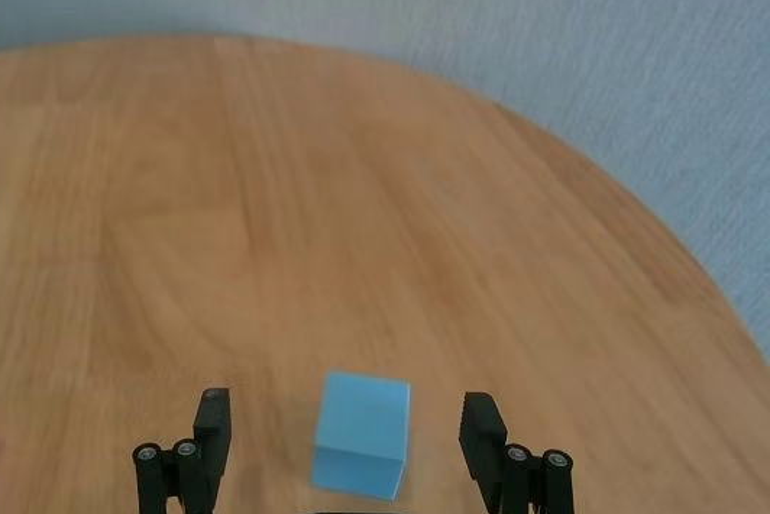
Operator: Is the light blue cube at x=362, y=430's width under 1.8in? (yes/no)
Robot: yes
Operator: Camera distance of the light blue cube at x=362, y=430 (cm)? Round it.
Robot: 19cm
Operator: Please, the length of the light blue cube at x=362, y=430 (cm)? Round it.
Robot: 4cm
